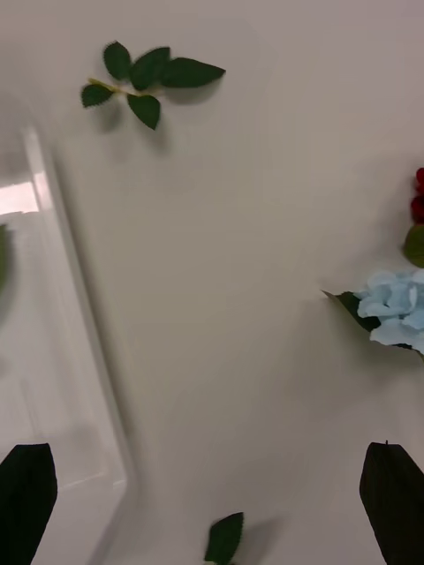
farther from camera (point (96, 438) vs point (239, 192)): point (239, 192)
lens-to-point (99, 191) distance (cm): 34.5
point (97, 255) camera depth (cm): 34.1
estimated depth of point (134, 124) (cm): 35.5
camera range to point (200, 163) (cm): 36.4
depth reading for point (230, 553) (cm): 33.9
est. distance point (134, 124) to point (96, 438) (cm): 31.1
